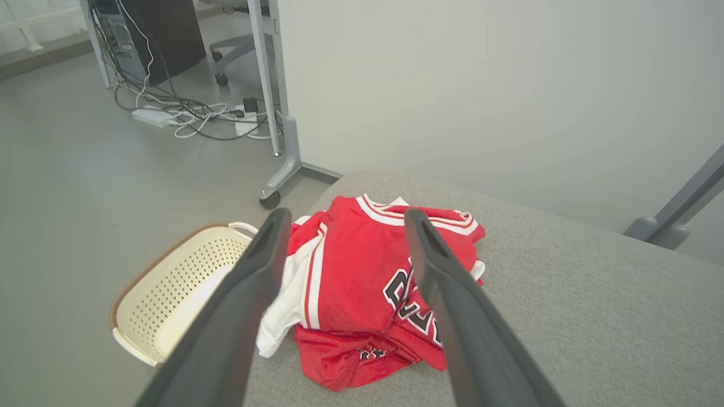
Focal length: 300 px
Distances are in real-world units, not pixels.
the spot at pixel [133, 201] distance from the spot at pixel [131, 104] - 0.76 metres
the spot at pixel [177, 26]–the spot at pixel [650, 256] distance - 2.08 metres
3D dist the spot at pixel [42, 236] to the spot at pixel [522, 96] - 1.38 metres
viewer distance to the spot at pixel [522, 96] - 0.61 metres
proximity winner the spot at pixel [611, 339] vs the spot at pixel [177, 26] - The spot at pixel [611, 339]
